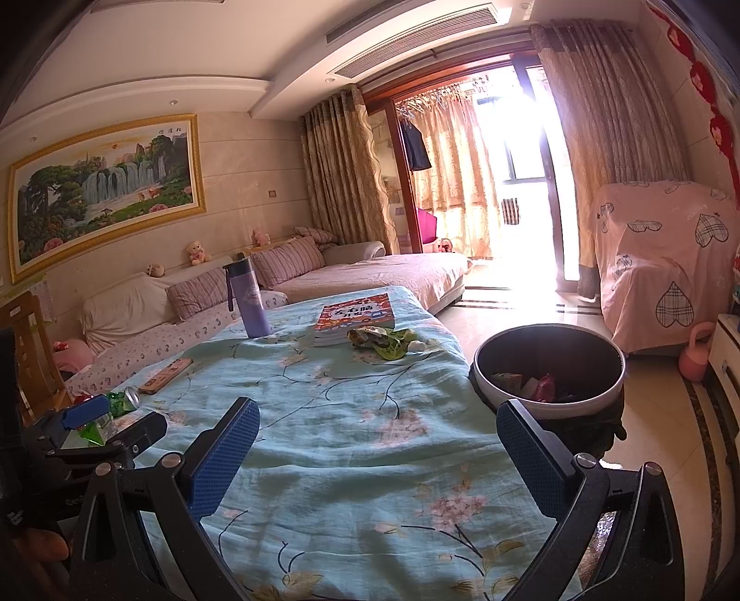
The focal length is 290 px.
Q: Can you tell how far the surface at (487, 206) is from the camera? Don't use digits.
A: eleven feet
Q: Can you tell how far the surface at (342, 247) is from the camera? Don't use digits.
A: nine feet
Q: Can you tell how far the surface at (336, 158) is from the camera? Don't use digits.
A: nine feet
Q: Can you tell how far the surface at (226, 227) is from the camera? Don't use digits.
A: eight feet
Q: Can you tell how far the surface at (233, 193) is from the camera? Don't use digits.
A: eight feet
